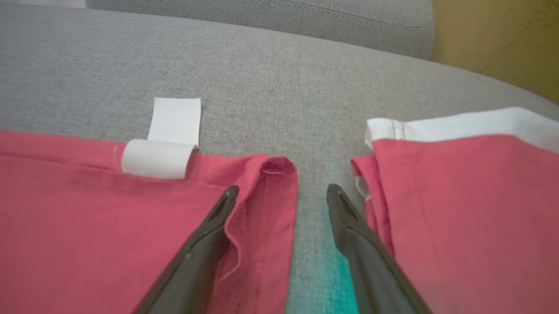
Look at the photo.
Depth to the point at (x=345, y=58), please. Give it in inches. Approximately 7.1 in.
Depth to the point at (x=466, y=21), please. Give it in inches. Approximately 12.4 in.
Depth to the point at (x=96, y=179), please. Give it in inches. Approximately 3.6 in.
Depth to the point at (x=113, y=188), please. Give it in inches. Approximately 3.6 in.
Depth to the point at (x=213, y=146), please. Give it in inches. Approximately 4.4 in.
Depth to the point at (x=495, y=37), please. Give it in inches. Approximately 11.0 in.
